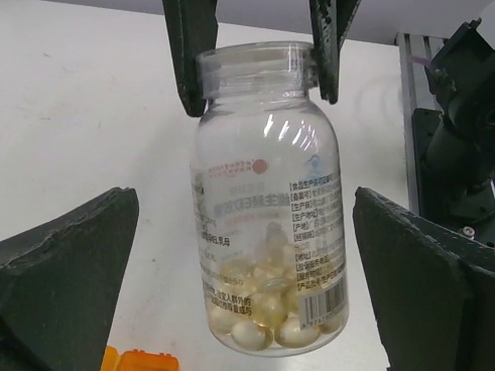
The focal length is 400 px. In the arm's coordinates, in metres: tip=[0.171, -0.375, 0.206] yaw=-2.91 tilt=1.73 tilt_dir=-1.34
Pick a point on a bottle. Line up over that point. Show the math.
Bottle: at (265, 168)
Spot straight below the gripper: (242, 198)
Offset right in the image ≈ 0.006 m
Offset up in the image ≈ -0.020 m, ignoring height (the point only appears above the landing spot because of the viewpoint)
Image right, in the arm's axes = (cos(yaw), sin(yaw)) = (cos(-2.91), sin(-2.91)) = (-0.973, -0.230)
Image up, in the arm's axes = (-sin(yaw), cos(yaw)) = (0.230, -0.973)
Move = offset right · image right + offset up · image up = 0.006 · (-0.973, -0.230) + (-0.020) · (0.230, -0.973) = (-0.010, 0.018) m
Goal = tip + move = (0.171, -0.375) + (-0.010, 0.018) = (0.161, -0.357) m
Distance to move = √((-0.010)² + 0.018²) = 0.021 m
Lined up already (within 0.02 m)? 0.021 ≥ 0.02, so no
